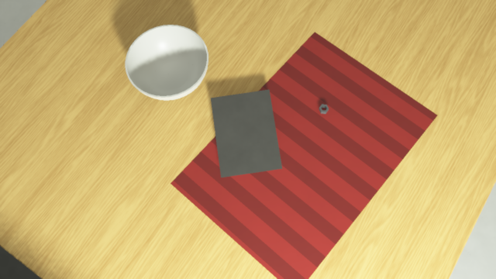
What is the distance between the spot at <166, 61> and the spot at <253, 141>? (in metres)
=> Approximately 0.25 m
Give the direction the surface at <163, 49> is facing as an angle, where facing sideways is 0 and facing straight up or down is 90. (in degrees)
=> Approximately 44°
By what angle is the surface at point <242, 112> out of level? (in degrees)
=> Approximately 8°
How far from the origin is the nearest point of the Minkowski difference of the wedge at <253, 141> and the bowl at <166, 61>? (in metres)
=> Approximately 0.03 m
